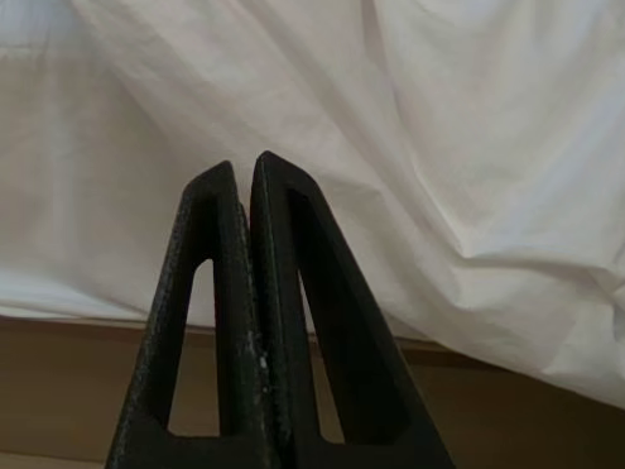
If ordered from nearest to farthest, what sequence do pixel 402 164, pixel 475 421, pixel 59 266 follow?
1. pixel 402 164
2. pixel 59 266
3. pixel 475 421

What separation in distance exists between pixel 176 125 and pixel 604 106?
0.224 metres

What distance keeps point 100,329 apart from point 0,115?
0.648 feet

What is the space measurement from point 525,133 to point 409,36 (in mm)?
80

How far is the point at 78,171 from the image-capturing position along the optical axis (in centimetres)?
56.5

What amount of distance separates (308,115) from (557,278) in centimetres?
15.1

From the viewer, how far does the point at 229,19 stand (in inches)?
16.33

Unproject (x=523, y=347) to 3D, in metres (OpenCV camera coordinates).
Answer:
(0.107, 0.059, 0.454)

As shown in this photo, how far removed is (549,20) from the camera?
46.7 cm

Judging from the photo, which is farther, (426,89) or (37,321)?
(37,321)

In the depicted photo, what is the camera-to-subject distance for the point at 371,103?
0.430 m

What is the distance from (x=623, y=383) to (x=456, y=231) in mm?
125

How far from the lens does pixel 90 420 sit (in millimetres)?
821

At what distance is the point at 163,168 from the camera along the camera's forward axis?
0.554 m

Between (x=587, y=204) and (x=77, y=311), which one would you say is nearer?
(x=587, y=204)

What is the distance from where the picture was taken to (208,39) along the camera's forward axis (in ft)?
1.360

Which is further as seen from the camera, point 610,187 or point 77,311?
point 77,311

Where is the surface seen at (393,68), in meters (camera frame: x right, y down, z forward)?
(0.041, -0.089, 0.451)

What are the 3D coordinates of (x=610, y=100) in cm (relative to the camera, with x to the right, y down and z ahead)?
(15.1, -7.0, 45.6)

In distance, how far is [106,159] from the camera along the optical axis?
0.559 m

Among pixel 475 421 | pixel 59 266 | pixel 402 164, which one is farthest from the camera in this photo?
pixel 475 421

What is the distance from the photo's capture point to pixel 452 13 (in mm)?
462

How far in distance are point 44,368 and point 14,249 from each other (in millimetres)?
194
